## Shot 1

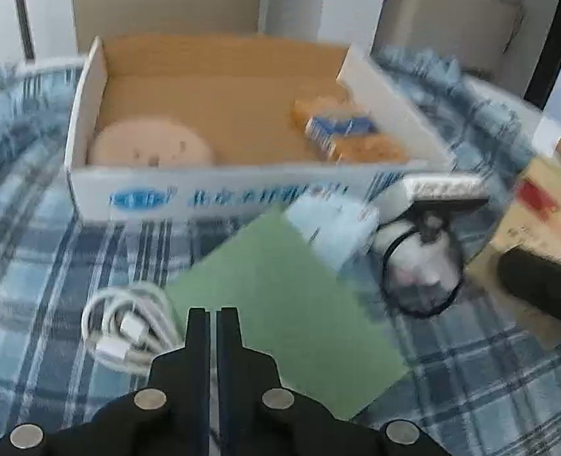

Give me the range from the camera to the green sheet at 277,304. It's about 167mm away.
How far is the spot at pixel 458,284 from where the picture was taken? I'd say 220mm.
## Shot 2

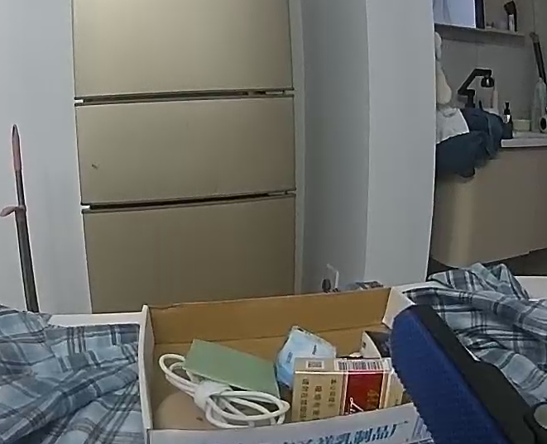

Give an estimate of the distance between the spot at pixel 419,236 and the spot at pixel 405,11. Straight line: 673mm.
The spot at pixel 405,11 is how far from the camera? Maybe 1364mm.
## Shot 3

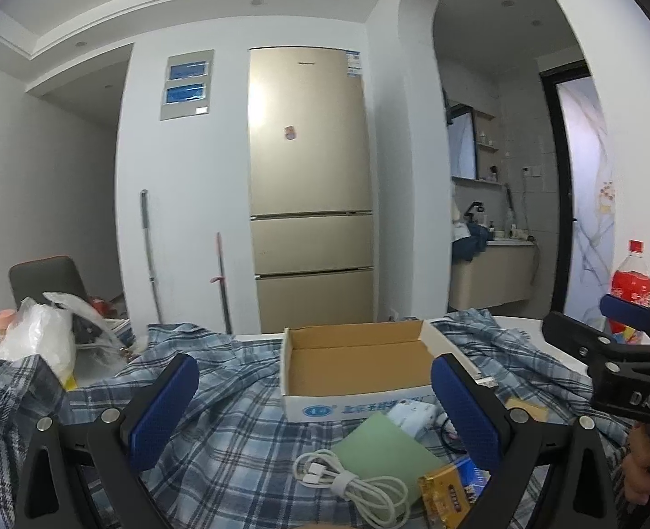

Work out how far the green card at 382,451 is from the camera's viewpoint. Looks like 202mm.
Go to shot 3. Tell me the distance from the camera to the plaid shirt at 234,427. The camera is 261mm from the plaid shirt at 234,427.
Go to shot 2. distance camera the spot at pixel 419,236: I'd estimate 1548mm.
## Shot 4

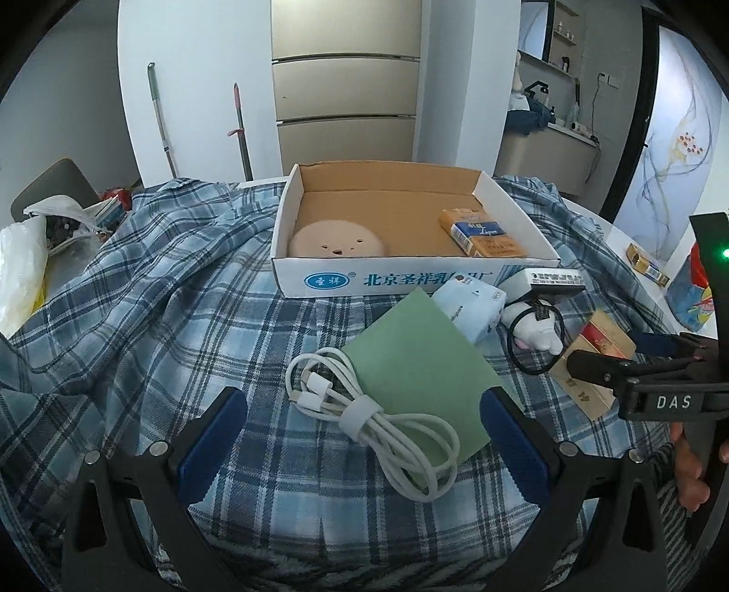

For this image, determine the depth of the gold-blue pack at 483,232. That's 253mm.
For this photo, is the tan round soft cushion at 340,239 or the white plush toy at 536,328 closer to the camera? The white plush toy sits closer.
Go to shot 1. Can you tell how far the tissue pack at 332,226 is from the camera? 197mm.
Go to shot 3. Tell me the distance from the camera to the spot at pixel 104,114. Somewhere near 2229mm.
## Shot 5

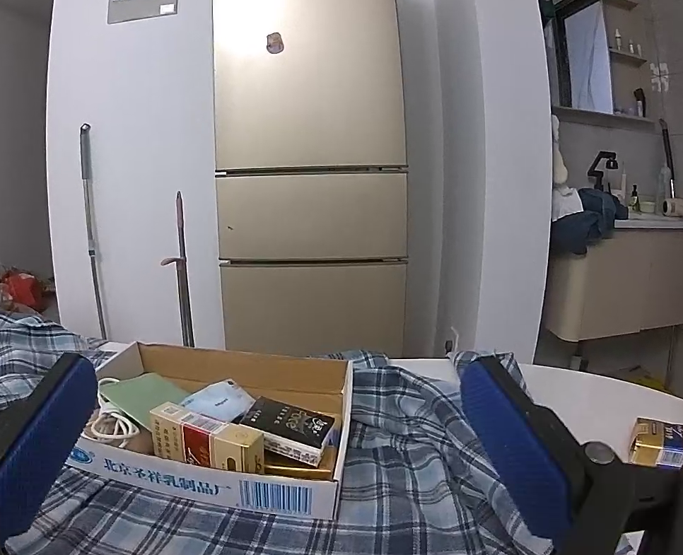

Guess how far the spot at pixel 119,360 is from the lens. 411mm, roughly.
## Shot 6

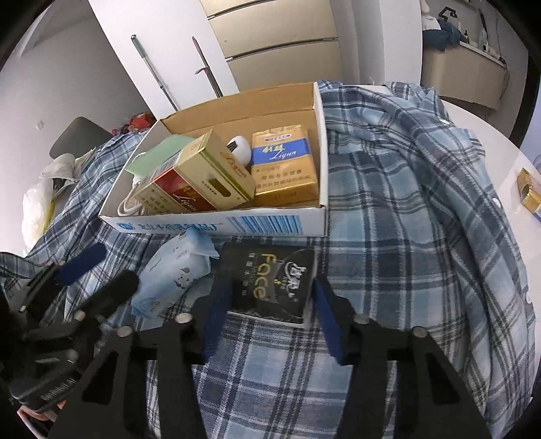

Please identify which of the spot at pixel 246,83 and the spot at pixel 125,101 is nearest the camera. The spot at pixel 246,83 sits closer.
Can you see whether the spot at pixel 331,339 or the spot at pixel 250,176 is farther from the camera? The spot at pixel 250,176 is further away.
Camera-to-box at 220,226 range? 153mm.
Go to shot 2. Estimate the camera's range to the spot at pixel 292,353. Maybe 381mm.
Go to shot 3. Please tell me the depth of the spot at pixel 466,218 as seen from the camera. Somewhere near 1866mm.
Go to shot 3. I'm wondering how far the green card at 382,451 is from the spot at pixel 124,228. Roughly 1864mm.
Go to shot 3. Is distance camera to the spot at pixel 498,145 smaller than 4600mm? yes
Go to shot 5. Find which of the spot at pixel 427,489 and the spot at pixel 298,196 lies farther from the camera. My answer is the spot at pixel 298,196.
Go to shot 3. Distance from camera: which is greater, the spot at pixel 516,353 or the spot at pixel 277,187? The farther one is the spot at pixel 277,187.
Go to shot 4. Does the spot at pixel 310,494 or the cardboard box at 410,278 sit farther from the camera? That's the cardboard box at 410,278.
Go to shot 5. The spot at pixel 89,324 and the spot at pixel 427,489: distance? About 1888mm.
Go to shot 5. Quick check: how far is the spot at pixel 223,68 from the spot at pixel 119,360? Roughly 931mm.
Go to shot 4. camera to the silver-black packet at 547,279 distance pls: Approximately 177mm.
